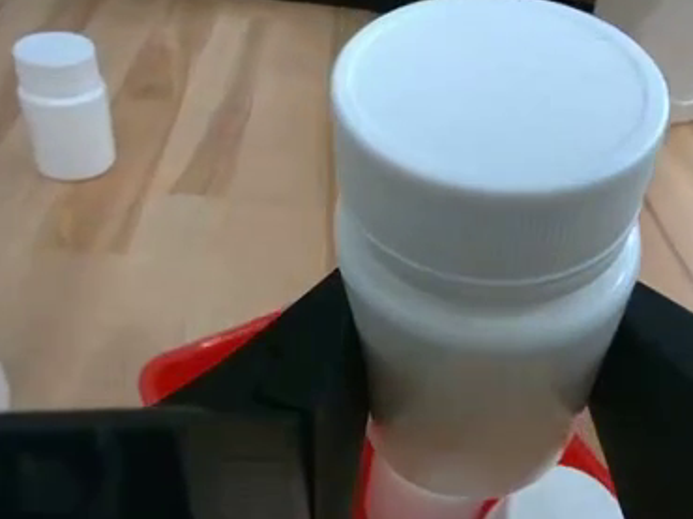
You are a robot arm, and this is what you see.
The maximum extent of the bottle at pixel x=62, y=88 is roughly 77 mm.
